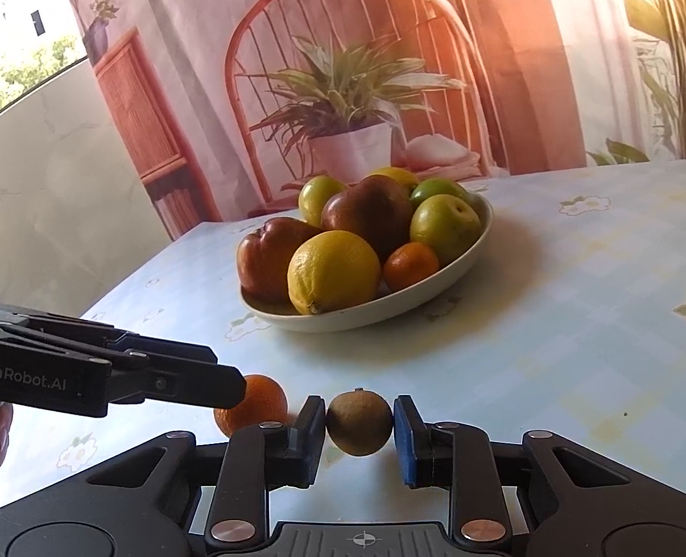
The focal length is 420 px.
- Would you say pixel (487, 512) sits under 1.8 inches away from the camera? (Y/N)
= N
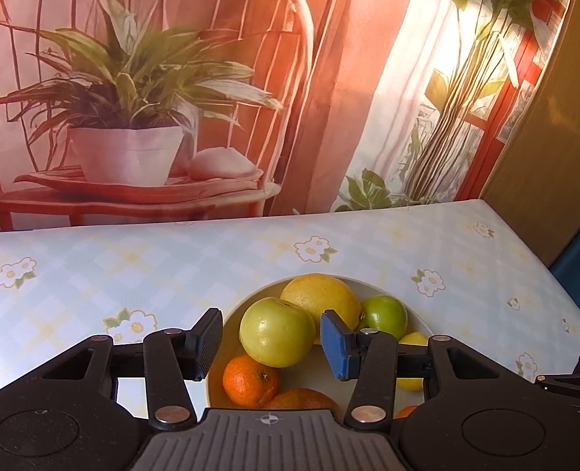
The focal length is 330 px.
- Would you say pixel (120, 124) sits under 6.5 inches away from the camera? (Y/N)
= N
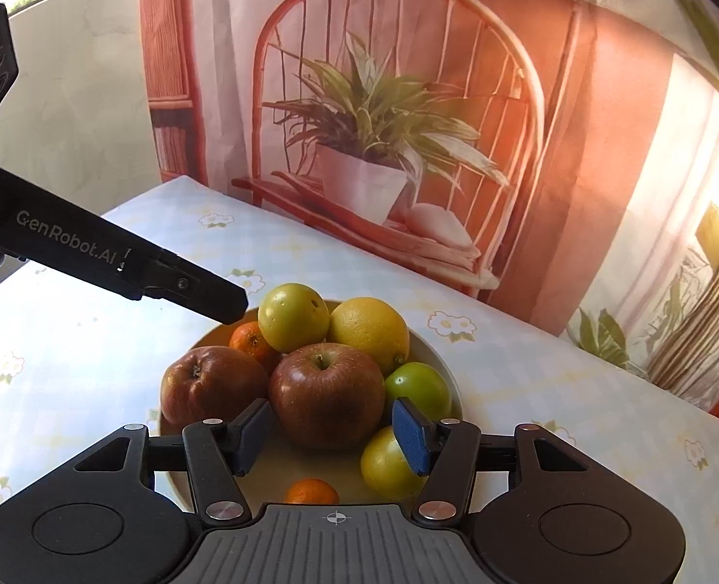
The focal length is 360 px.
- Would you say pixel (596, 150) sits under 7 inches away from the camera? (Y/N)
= N
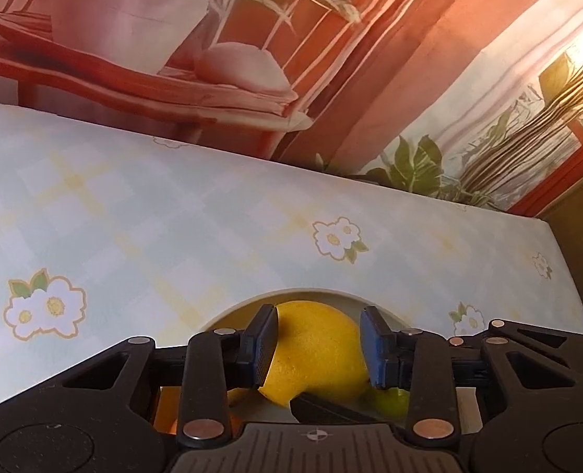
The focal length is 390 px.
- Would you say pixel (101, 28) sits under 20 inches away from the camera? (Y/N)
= Y
